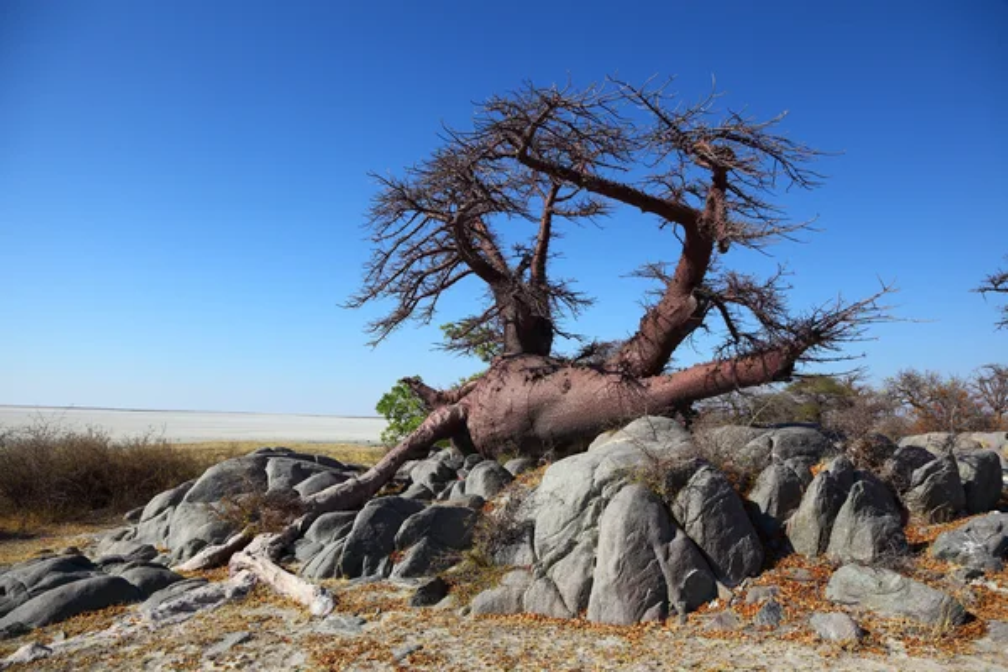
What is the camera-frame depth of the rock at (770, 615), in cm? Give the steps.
Opposite edges: (753, 616), (783, 616)
Actual span across the line of sight ≈ 25.0 cm
Span in the image = 783 − 753 = 30 px
Focal length ≈ 700 px
Distance = focal length × actual span / span in the image = 700 × 25.0 / 30 = 583.3 cm
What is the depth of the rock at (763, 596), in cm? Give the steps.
Opposite edges: (745, 595), (778, 594)
Actual span across the line of sight ≈ 29.1 cm
Span in the image = √((778 − 745)² + (595 − 594)²) = 33 px
Distance = focal length × actual span / span in the image = 700 × 29.1 / 33 = 617.3 cm
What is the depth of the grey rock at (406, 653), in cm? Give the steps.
Opposite edges: (392, 660), (420, 643)
Actual span across the line of sight ≈ 26.5 cm
Span in the image = √((420 − 392)² + (660 − 643)²) = 33 px
Distance = focal length × actual span / span in the image = 700 × 26.5 / 33 = 562.1 cm
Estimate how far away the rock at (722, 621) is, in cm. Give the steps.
Opposite edges: (704, 623), (741, 623)
Actual span across the line of sight ≈ 31.2 cm
Span in the image = 741 − 704 = 37 px
Distance = focal length × actual span / span in the image = 700 × 31.2 / 37 = 590.3 cm
